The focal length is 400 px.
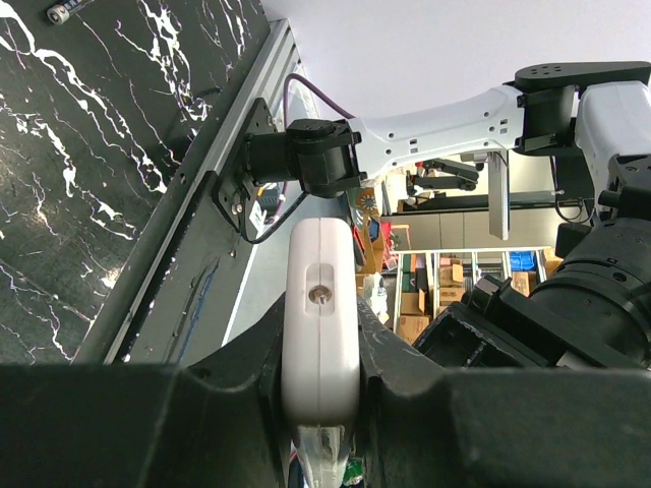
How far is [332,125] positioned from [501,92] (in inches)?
7.85

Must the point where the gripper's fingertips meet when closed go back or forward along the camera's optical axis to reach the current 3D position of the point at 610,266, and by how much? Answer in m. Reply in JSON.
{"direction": "forward", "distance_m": 0.053}

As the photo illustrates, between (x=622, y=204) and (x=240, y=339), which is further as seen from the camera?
(x=622, y=204)

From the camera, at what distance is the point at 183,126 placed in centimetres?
40.5

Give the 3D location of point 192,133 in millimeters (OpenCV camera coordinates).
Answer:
(-142, -121, 419)

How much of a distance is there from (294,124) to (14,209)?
12.01 inches

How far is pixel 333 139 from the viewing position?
1.437ft

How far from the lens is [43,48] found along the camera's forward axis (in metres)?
0.265

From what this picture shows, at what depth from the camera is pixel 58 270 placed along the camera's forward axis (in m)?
0.271

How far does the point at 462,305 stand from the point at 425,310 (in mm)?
3770

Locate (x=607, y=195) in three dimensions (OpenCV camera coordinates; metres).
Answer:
(0.186, -0.034, 0.260)

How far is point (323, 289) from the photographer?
0.090 meters

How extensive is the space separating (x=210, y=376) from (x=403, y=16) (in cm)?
71.7

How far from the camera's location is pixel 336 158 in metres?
0.449

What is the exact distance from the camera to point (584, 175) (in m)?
0.876

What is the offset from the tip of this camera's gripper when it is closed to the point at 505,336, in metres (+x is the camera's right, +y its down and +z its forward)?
(0.083, 0.021, 0.031)

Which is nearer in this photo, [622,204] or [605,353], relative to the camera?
[605,353]

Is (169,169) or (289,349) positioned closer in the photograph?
(289,349)

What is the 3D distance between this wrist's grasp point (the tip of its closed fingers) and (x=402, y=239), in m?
4.572

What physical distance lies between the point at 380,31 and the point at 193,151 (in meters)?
0.432

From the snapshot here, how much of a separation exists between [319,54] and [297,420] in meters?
0.749

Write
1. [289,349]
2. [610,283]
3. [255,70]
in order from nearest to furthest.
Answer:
[289,349] < [610,283] < [255,70]

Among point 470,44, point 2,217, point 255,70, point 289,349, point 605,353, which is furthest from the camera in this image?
point 470,44

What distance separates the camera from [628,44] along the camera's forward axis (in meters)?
0.627

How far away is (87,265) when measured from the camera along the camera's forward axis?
0.293 metres

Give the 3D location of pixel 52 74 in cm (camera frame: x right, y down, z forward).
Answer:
(-18.9, -12.0, 27.1)

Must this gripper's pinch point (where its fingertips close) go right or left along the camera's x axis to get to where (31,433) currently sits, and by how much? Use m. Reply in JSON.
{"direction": "left", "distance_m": 0.021}
